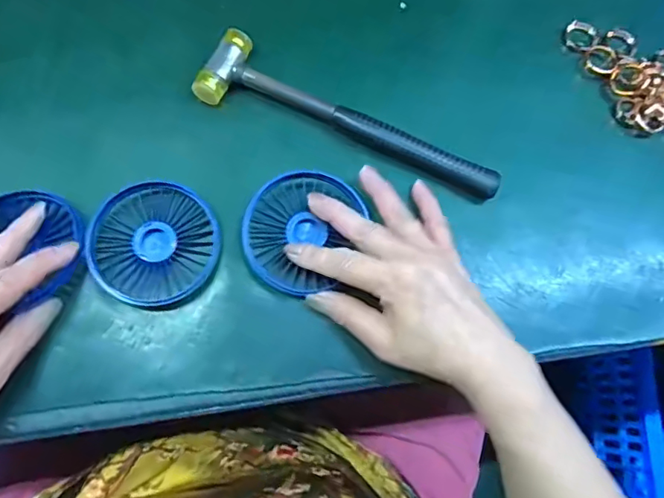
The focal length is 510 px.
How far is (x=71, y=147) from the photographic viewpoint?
1.257 feet

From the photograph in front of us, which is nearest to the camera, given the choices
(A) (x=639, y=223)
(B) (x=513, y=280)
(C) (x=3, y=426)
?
(C) (x=3, y=426)

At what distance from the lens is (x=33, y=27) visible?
0.411 meters

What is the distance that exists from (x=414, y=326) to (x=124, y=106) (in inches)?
11.08

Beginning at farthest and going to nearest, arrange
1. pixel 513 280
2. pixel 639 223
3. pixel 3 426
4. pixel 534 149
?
pixel 534 149 > pixel 639 223 > pixel 513 280 > pixel 3 426

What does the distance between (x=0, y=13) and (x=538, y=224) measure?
0.482 m

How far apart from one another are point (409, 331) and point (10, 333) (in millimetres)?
247

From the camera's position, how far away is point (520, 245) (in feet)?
1.311

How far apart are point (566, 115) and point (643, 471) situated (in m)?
0.544

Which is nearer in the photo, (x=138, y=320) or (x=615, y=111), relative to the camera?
(x=138, y=320)

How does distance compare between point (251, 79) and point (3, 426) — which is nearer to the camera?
point (3, 426)

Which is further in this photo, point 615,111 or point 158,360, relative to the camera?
point 615,111

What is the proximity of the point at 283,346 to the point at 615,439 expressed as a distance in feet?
2.154

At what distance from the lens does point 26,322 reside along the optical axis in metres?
0.322

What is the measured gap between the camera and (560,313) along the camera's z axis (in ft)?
1.235

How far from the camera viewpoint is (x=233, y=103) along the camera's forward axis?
15.84 inches

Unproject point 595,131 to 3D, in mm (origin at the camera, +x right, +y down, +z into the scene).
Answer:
(221, -100, 439)

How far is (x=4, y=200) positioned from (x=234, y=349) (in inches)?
7.64

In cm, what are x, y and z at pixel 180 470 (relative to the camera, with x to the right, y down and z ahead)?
(-10.3, 14.8, 35.1)

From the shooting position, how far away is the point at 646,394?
734 mm

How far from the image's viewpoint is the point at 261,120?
0.398 m

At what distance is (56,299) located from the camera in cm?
33.9

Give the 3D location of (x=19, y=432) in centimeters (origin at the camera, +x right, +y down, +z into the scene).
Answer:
(-19.9, 11.7, 32.5)
